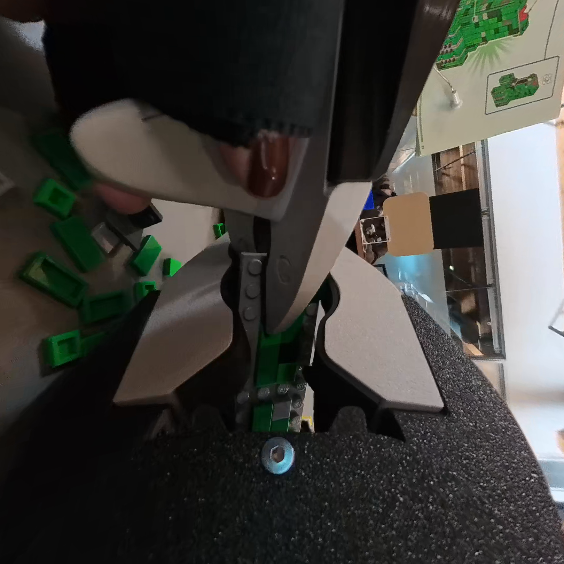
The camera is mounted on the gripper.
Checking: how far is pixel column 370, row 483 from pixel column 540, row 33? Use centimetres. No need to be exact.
46 cm

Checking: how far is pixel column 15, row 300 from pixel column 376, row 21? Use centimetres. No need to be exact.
10 cm

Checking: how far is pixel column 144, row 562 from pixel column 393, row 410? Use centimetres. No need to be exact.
5 cm

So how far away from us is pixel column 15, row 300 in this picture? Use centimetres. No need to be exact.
7 cm

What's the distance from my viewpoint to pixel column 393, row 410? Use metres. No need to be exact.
0.06 m

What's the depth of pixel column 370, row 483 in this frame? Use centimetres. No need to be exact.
5 cm

